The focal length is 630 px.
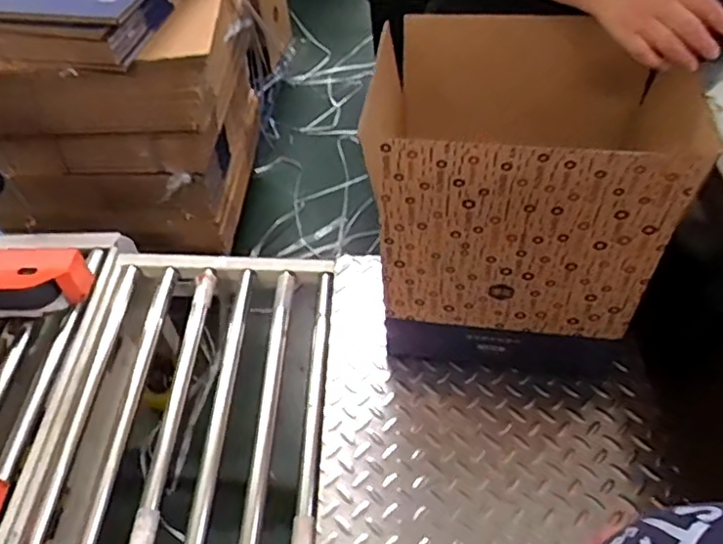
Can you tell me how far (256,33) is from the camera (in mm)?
1406

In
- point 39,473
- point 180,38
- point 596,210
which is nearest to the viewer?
point 596,210

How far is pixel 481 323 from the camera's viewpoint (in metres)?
0.855

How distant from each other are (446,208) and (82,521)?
28.64 inches

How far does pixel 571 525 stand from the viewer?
2.680 feet

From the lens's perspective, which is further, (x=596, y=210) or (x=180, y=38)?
(x=180, y=38)

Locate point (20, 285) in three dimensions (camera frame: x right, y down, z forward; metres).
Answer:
(-0.551, 0.021, 0.995)

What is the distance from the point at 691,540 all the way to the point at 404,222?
0.496m

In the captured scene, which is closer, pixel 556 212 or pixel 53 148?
pixel 556 212

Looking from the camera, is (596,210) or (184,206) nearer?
(596,210)

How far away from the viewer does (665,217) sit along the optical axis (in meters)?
0.650

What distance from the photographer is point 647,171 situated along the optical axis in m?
0.603

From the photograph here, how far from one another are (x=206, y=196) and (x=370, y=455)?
2.231 ft

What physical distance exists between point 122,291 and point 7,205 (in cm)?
49.4

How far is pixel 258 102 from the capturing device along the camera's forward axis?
1.566 m

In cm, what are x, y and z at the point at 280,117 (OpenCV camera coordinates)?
(-23.2, -44.3, 178.5)

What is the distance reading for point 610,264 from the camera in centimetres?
72.1

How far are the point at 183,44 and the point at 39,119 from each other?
0.346 meters

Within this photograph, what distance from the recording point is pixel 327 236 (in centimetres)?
154.6

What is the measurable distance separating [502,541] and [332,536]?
0.213m

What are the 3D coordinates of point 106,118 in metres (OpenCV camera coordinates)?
(-0.486, -0.292, 1.168)

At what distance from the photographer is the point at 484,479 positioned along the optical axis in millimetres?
858

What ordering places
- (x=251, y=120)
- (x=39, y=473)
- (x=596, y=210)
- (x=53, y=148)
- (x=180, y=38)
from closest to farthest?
1. (x=596, y=210)
2. (x=39, y=473)
3. (x=180, y=38)
4. (x=53, y=148)
5. (x=251, y=120)
